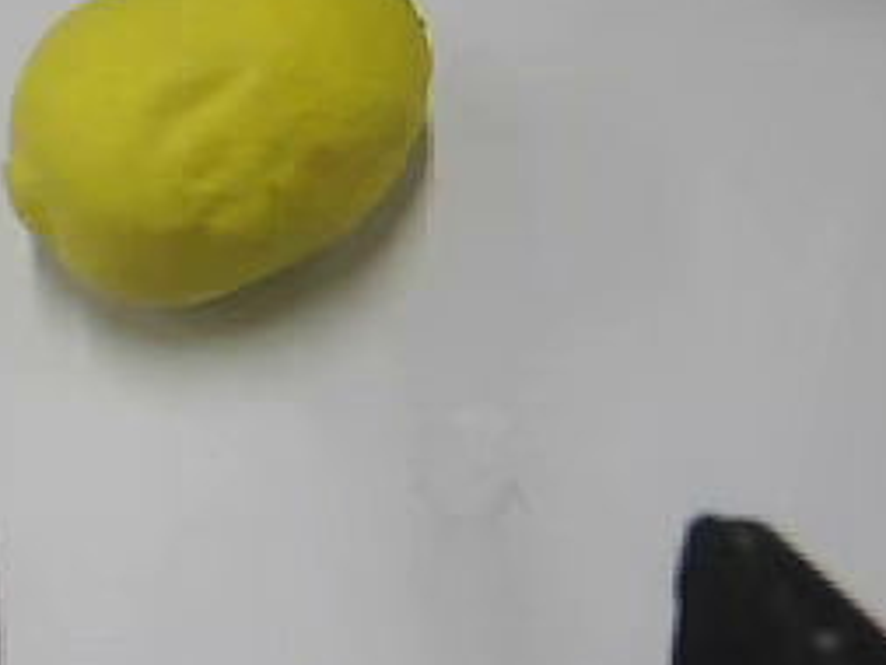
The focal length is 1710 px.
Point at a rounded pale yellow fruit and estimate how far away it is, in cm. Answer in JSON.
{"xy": [218, 113], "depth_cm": 30.4}
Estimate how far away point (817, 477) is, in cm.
33.7
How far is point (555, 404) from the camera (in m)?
0.342
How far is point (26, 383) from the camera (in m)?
0.343
